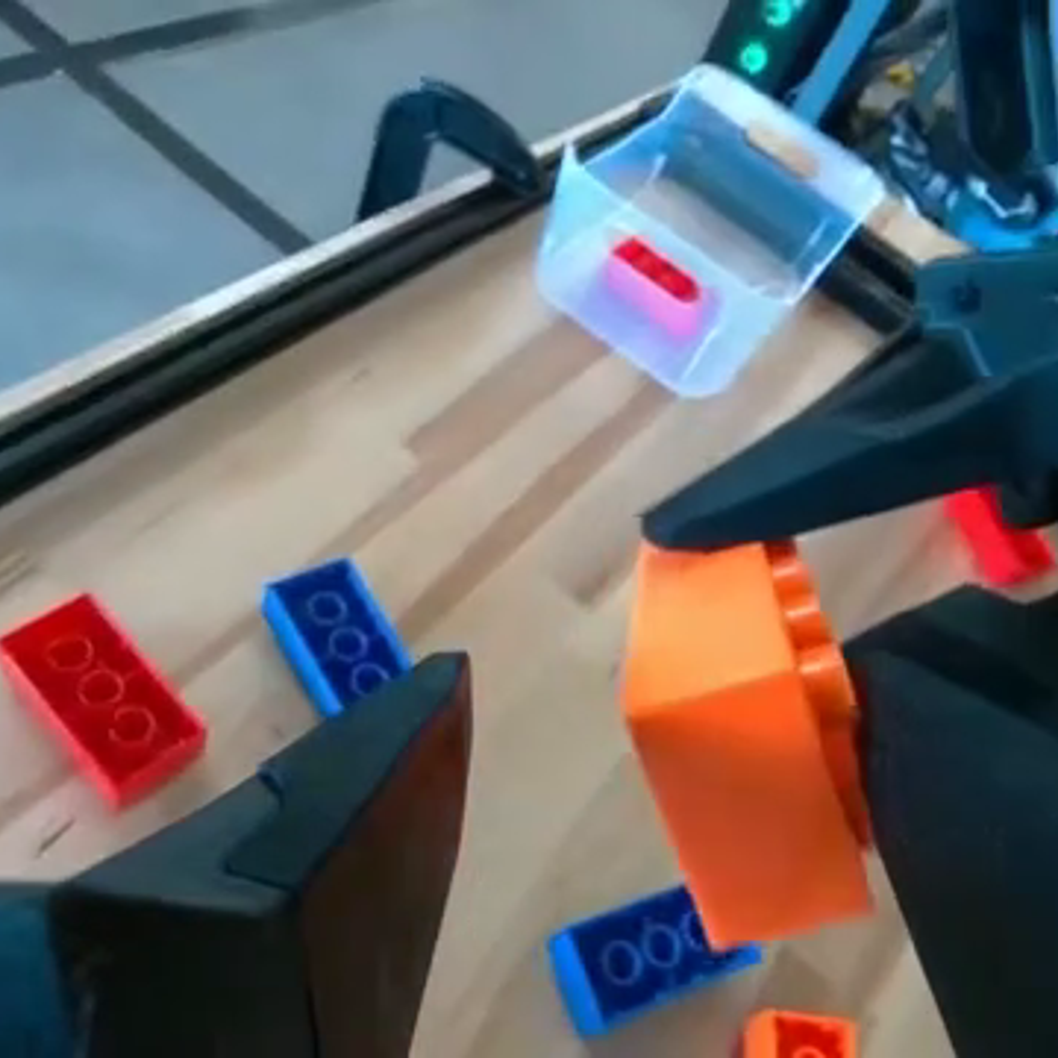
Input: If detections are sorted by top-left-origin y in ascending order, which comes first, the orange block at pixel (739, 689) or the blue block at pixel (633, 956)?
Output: the orange block
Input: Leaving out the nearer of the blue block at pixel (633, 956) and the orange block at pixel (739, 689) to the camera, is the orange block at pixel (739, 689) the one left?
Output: no
